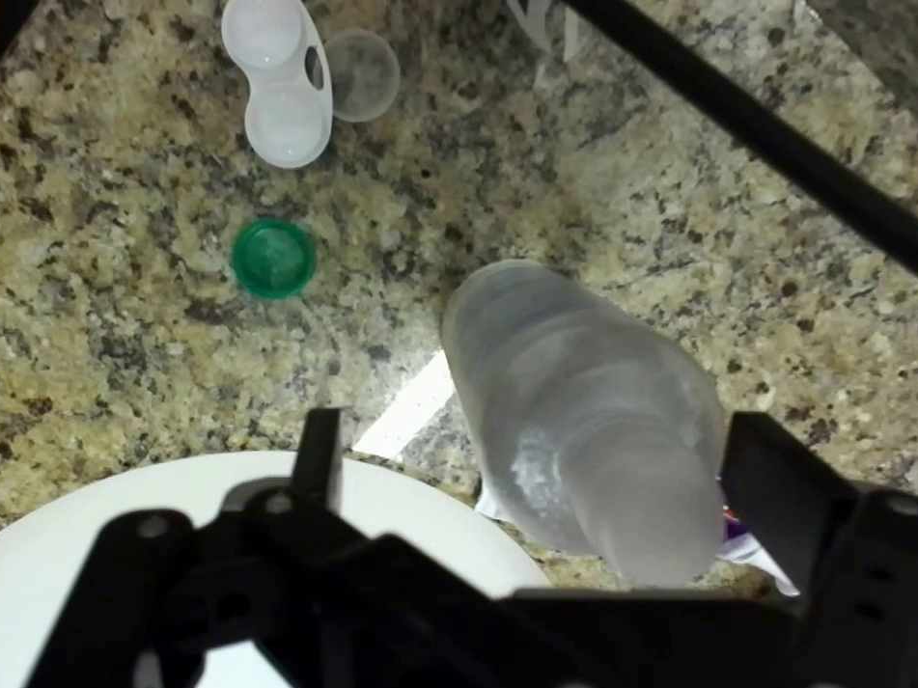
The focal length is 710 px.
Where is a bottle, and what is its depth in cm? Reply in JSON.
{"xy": [588, 401], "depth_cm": 14.7}
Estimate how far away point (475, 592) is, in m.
0.088
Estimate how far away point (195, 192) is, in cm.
26.6
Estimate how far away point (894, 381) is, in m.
0.287
